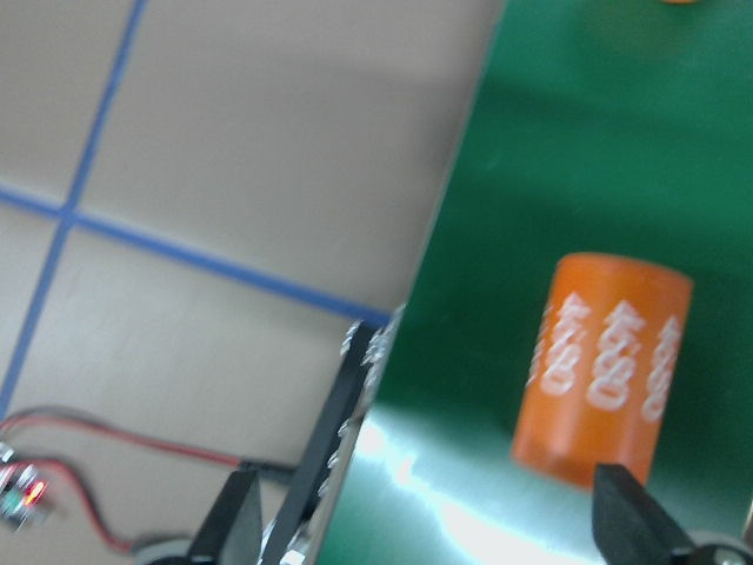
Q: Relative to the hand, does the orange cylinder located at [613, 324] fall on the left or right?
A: Should be right.
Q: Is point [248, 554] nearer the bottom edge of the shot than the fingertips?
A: Yes.
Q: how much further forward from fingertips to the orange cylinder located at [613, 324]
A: Around 33 mm forward.
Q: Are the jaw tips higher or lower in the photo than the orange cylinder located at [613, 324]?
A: The jaw tips are lower in the photo.
